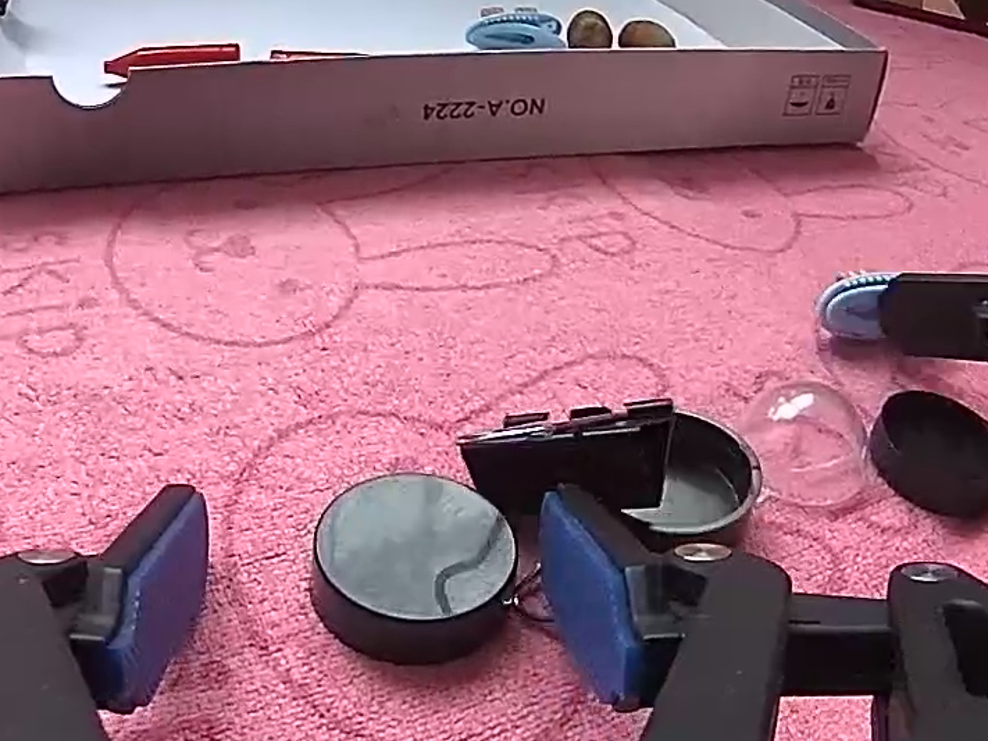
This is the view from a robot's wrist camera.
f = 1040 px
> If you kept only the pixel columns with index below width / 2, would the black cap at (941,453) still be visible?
no
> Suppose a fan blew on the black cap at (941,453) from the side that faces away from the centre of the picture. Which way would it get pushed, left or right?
left
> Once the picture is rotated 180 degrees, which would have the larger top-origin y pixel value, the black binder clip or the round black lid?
the black binder clip
